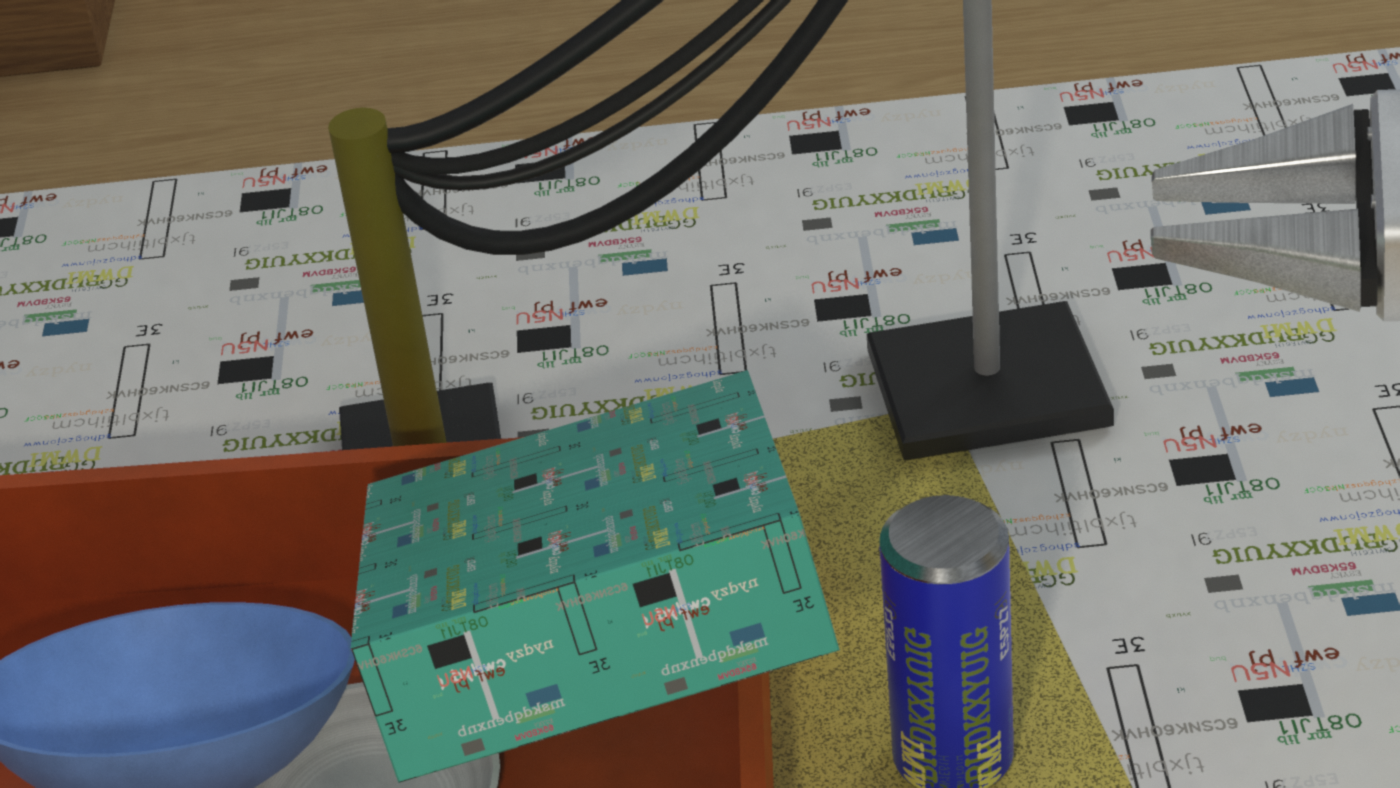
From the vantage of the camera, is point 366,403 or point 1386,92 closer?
point 1386,92

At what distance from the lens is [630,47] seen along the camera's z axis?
10.562 feet

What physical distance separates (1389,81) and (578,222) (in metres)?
0.553

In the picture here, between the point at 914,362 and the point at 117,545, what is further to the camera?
the point at 914,362

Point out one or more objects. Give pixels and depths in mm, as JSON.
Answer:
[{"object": "can", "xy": [948, 642], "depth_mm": 1128}, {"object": "box", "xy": [582, 577], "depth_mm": 1042}]

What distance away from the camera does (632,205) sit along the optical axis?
51.08 inches

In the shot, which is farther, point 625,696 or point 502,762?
point 502,762

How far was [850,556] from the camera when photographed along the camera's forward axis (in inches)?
51.86

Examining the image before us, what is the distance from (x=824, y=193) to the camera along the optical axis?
1.557 m

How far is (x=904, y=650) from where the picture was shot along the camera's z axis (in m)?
1.142

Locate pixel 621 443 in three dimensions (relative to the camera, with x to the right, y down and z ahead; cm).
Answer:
(-3.4, 2.1, 118.2)

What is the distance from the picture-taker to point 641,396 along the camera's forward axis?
4.684 feet

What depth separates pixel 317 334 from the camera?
1.494 meters

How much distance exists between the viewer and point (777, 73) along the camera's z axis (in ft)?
4.149

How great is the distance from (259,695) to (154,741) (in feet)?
0.164

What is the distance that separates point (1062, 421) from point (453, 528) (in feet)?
1.195

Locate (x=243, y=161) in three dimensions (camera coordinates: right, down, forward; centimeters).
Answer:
(-51.5, -26.2, 310.1)

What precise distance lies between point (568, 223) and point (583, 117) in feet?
0.197
